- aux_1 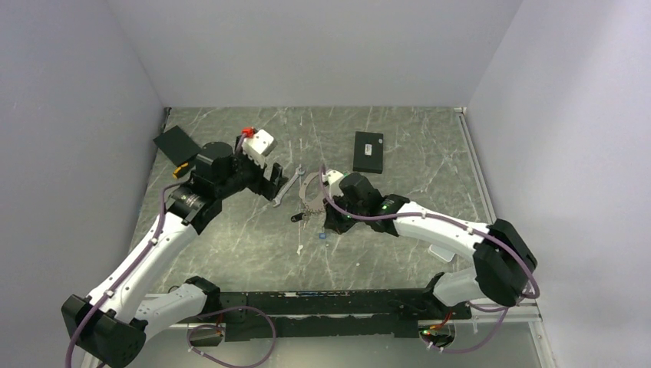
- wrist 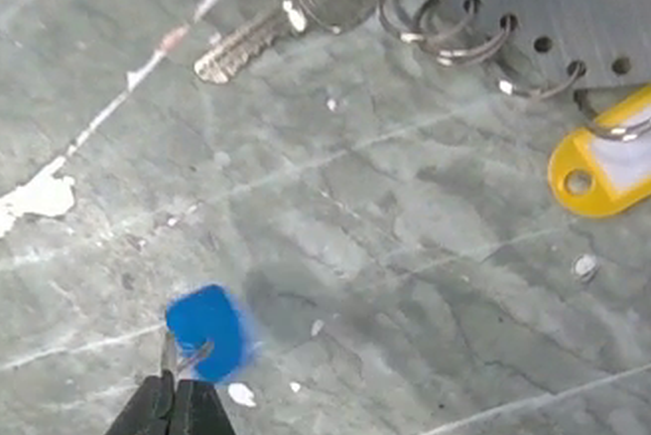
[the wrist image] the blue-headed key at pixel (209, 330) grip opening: 2.0cm
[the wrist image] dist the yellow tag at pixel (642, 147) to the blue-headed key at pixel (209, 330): 11.3cm
